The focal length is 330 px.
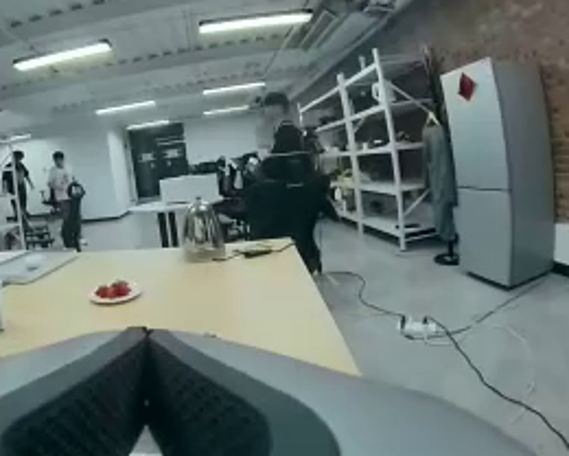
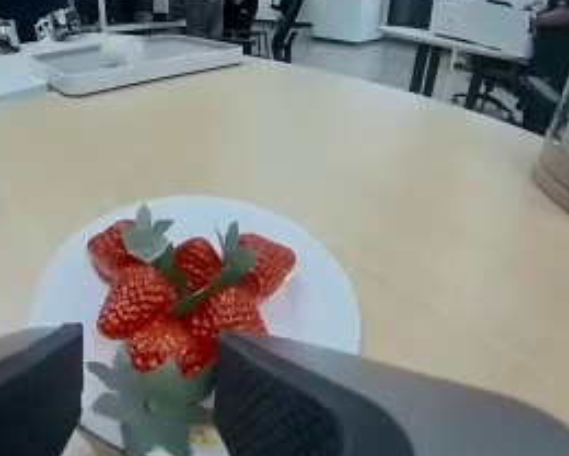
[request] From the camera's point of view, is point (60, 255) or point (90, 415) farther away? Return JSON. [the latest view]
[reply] {"estimate": "point (60, 255)"}
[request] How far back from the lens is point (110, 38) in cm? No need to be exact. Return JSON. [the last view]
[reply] {"estimate_cm": 43}
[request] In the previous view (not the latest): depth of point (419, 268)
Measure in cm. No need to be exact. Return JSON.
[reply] {"estimate_cm": 305}
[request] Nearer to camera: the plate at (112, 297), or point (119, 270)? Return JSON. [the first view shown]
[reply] {"estimate": "plate at (112, 297)"}
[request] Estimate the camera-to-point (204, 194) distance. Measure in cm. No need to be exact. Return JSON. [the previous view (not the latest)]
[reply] {"estimate_cm": 311}
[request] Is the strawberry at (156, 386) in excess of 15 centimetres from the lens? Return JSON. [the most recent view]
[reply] {"estimate": false}
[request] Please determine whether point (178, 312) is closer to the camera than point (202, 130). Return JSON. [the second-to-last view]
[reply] {"estimate": true}
